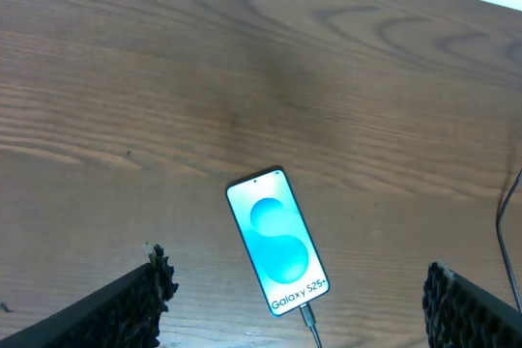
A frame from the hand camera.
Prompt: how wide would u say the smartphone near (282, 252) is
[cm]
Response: 7.3

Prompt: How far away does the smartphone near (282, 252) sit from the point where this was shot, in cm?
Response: 36.5

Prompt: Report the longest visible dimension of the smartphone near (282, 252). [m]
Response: 0.162

